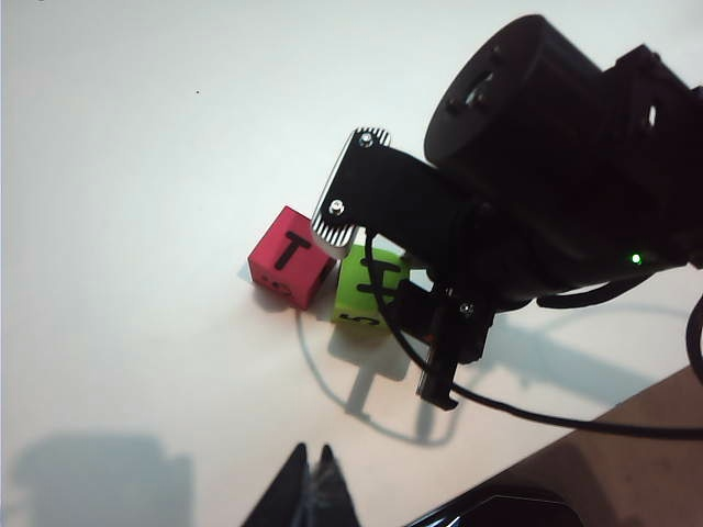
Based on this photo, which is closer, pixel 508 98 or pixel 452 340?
pixel 508 98

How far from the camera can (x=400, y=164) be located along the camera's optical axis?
0.259 m

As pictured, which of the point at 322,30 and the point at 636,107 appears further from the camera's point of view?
the point at 322,30

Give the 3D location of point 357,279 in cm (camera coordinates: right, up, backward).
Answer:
(-0.2, -1.1, -36.0)

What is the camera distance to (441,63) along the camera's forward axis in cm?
50.3

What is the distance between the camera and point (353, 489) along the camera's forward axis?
0.356m

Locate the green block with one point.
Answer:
(364, 287)

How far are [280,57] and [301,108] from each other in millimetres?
61

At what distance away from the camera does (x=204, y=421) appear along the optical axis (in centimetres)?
36.1

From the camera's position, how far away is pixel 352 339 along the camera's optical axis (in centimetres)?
39.4

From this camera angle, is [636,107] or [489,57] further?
[489,57]

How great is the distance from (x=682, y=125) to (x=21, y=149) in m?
0.469

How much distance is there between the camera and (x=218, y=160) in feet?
1.431

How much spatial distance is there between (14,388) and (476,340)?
0.322 m

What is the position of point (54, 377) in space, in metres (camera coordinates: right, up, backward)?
(-0.220, -0.081, -0.360)

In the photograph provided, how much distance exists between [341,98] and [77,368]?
0.319m

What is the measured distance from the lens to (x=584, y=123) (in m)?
0.161

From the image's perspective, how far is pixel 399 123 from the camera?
47.2 cm
